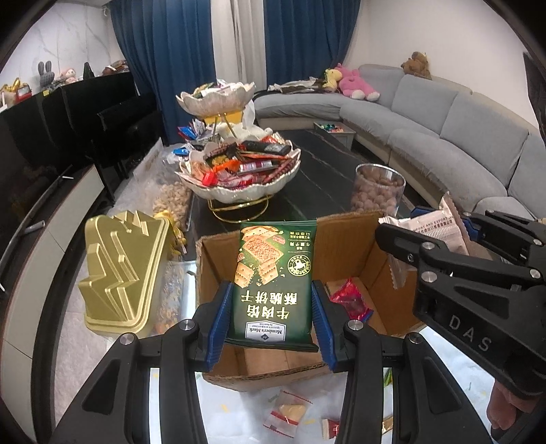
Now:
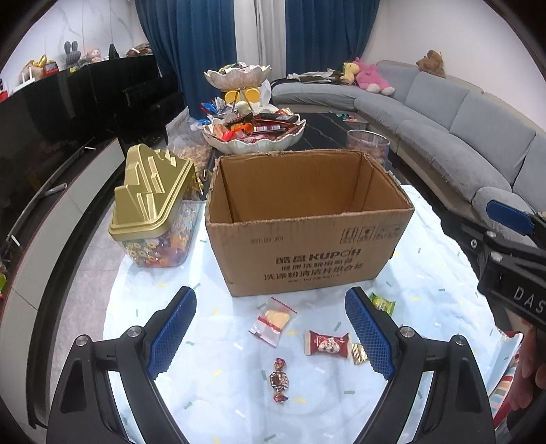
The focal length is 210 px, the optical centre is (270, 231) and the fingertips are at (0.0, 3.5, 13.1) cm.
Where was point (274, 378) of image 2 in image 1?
out of view
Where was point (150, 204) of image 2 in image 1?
[124, 302]
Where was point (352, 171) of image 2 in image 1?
[369, 236]
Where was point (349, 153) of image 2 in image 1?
[366, 216]
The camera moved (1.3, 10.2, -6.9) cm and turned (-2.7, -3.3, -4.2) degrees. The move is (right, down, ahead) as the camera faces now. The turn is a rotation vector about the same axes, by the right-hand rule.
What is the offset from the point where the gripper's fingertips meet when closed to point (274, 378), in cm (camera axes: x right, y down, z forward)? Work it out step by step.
Match in image 1: out of view, so can't triangulate
Depth ≈ 20.5 cm
Right of the camera ≈ 0.5 cm
Down from the camera ≈ 17.3 cm
From the fingertips = (right, down, depth) - fingertips = (0.5, 17.3, 20.5) - (0.0, 3.5, 13.1) = (0.5, 13.8, 7.4) cm
Between the fingers? no
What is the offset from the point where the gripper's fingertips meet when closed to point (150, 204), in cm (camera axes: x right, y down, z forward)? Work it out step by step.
Match in image 1: (124, 302)
Lens distortion: too large to triangulate
Depth ≈ 27.6 cm
Right of the camera ≈ -18.0 cm
Down from the camera ≈ -4.1 cm
From the fingertips = (right, down, depth) - fingertips = (-18.0, -4.1, 27.6) - (0.0, 3.5, 13.1) = (-18.0, -7.6, 14.5) cm
Between the fingers? no
